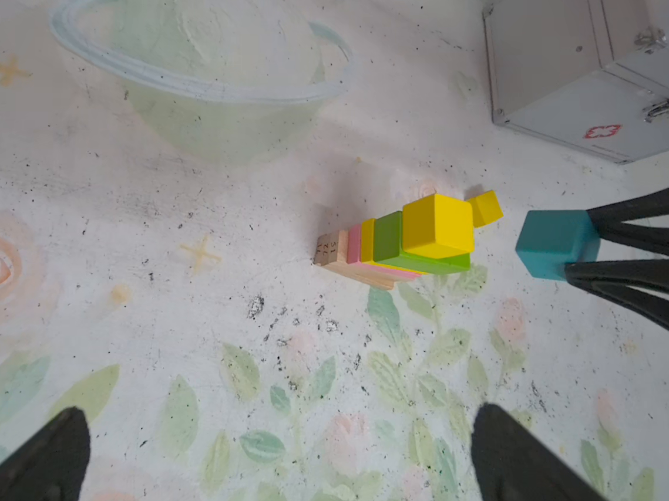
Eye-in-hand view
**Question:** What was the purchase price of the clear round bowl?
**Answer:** Cannot be determined from the photo.

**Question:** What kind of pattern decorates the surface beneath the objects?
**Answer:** Faded leaves and flowers.

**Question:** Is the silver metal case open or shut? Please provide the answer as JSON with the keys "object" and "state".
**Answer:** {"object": "silver metal case", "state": "shut"}

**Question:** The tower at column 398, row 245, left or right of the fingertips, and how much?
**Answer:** 7.9 centimetres right.

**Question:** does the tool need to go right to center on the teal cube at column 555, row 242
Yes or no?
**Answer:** Yes.

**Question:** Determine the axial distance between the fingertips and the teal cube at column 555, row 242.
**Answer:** 12.9 centimetres.

